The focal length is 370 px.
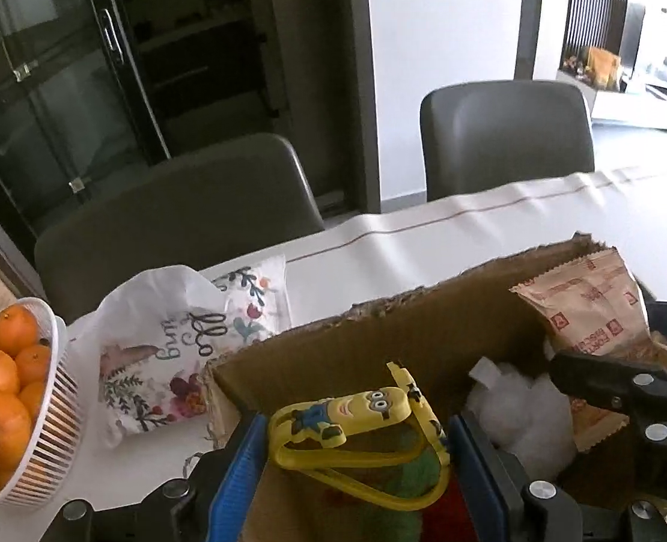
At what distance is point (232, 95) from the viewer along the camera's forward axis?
1.270 meters

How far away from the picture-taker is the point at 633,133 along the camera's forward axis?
202.2cm

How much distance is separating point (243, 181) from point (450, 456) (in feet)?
1.202

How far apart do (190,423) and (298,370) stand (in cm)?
18.3

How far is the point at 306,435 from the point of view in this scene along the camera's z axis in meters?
0.096

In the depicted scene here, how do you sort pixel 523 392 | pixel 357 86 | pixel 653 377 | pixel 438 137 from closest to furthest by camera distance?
1. pixel 653 377
2. pixel 523 392
3. pixel 438 137
4. pixel 357 86

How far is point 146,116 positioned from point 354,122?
73.4 cm

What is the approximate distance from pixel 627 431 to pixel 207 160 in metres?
0.458

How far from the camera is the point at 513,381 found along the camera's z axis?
21.5 cm

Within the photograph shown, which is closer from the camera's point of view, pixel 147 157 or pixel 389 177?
pixel 147 157

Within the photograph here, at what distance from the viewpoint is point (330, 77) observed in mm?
1283

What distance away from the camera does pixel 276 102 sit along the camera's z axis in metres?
1.324

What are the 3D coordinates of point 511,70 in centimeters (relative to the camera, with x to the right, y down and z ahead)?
(67.0, -82.1, 118.5)

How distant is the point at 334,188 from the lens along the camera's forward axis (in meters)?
1.663

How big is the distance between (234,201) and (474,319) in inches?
11.91

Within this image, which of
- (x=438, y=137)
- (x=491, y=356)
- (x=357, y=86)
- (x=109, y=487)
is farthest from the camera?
(x=357, y=86)

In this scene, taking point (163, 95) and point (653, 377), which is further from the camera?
point (163, 95)

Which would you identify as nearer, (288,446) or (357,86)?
(288,446)

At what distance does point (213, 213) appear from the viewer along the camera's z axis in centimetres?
40.2

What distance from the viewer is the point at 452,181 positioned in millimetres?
482

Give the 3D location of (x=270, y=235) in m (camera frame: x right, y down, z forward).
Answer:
(-0.074, -0.042, 0.426)

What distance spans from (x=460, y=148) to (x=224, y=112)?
44.17 inches

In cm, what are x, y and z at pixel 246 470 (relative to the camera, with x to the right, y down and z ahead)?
(-2.4, 5.2, 8.5)
